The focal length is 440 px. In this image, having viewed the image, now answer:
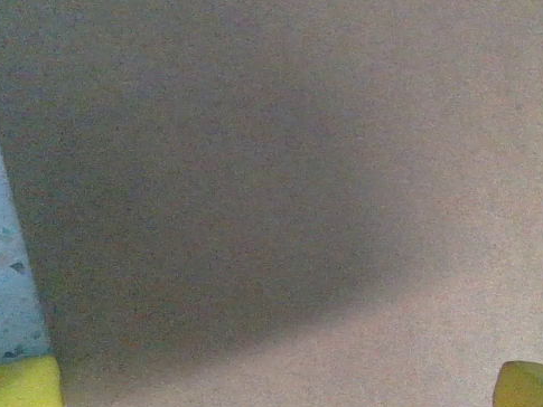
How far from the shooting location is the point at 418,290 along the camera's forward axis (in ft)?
0.420

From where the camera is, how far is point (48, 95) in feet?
0.302

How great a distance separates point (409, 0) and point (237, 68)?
0.057 metres

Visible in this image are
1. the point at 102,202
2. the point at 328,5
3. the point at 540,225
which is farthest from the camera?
the point at 540,225

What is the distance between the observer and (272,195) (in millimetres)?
111

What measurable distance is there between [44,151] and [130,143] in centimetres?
1.8

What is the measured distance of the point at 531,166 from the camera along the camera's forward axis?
0.146 metres

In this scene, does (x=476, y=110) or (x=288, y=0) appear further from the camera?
(x=476, y=110)

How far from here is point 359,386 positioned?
120 mm

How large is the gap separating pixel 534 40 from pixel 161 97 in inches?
4.92

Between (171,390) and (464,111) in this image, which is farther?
(464,111)

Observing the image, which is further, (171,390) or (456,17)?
(456,17)

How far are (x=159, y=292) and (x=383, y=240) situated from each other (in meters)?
0.063

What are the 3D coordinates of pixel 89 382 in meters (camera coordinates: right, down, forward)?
(-0.040, 0.040, 0.094)

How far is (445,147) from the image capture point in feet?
0.432

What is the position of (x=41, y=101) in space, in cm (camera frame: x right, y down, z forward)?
(-4.8, -2.1, 9.2)

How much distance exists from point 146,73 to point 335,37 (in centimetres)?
5.1

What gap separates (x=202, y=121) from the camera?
104mm

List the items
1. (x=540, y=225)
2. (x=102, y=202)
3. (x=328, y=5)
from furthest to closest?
1. (x=540, y=225)
2. (x=328, y=5)
3. (x=102, y=202)

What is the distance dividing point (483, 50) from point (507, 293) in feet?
0.258

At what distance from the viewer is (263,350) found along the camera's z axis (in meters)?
0.109

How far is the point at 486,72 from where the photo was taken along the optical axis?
138 mm

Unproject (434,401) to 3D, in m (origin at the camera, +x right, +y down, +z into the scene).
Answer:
(0.050, 0.061, 0.131)
